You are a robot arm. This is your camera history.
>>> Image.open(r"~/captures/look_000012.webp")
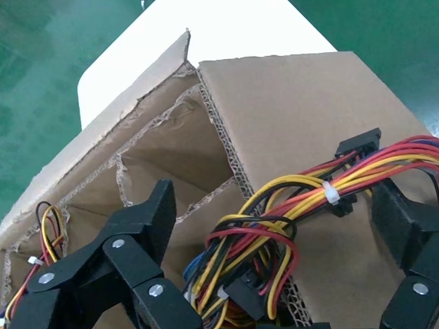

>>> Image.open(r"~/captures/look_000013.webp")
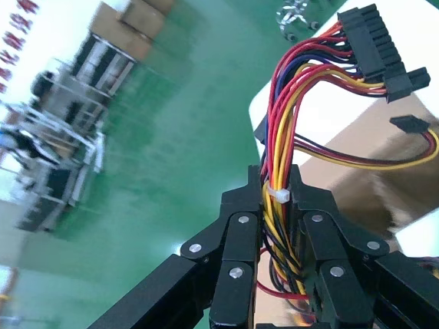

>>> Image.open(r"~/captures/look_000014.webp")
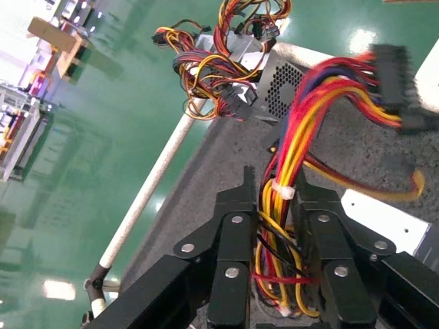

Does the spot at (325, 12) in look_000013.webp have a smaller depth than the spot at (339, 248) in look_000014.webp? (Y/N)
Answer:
N.
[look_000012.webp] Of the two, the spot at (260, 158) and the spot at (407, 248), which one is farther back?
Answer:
spot at (260, 158)
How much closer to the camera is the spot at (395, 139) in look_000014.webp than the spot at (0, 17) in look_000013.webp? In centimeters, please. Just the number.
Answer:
482.4
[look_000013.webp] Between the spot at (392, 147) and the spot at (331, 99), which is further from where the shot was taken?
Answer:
spot at (331, 99)
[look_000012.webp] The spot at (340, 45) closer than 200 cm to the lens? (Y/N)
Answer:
Y.
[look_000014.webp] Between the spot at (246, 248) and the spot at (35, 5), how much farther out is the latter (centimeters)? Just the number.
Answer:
638.4
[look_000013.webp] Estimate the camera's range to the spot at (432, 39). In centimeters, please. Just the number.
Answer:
68.7
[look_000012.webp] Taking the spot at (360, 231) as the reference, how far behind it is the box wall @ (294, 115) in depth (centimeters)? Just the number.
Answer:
5.2
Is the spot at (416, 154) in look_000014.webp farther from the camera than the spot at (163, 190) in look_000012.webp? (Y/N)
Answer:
Y.
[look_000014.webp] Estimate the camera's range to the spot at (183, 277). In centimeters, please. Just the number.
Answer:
10.1
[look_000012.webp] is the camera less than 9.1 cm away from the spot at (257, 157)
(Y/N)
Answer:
N.
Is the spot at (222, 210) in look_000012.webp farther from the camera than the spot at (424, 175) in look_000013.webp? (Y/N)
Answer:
N.
